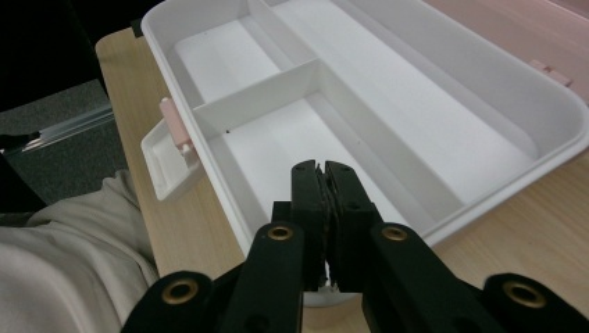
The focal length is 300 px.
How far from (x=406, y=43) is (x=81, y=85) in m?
1.588

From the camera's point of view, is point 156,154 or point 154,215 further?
point 154,215

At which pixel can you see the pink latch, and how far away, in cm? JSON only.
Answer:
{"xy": [175, 124], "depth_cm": 14.7}

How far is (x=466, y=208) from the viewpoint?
0.344ft

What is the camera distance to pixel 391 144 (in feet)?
0.465

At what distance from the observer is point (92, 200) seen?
0.369 m

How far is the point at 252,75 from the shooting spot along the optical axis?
19.3 cm

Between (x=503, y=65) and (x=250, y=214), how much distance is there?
5.68 inches

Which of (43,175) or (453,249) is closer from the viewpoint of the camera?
(453,249)

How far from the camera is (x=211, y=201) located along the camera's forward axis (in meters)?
0.267

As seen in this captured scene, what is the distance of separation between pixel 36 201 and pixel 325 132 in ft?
1.622

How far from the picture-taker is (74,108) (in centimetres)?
127.6

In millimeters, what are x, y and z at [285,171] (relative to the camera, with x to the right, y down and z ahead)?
(-4, 3, 151)

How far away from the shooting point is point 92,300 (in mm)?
238

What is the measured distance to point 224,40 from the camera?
8.51 inches

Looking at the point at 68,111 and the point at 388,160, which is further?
the point at 68,111

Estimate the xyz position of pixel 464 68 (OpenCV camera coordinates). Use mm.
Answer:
(96, -55, 169)

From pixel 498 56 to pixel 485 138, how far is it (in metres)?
0.042
